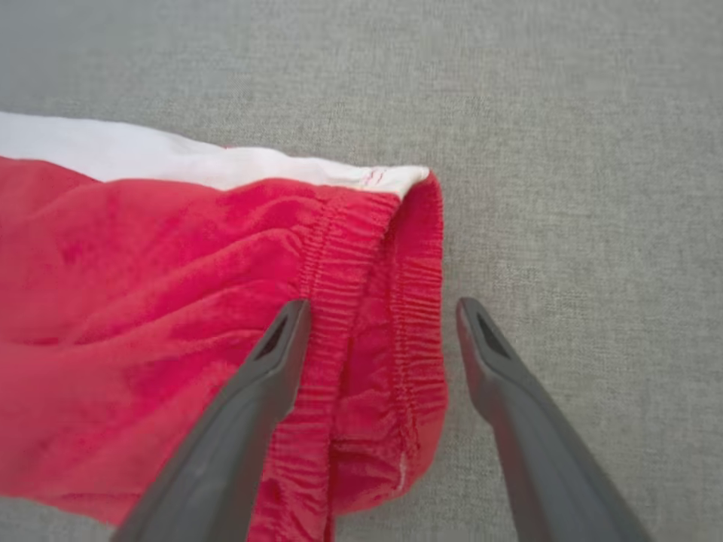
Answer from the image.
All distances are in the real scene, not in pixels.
Please estimate how far point (40, 491) lies from point (87, 223). Answer: 8.9 centimeters
Which one is farther, camera-wise: the elastic waistband located at (358, 249) or point (233, 430)? Answer: the elastic waistband located at (358, 249)
How far off is point (40, 491) from whoever took this picture? Answer: 11.9 centimeters
What distance separates point (477, 342) from the elastic waistband located at (358, 249)? Answer: 4.2 centimeters
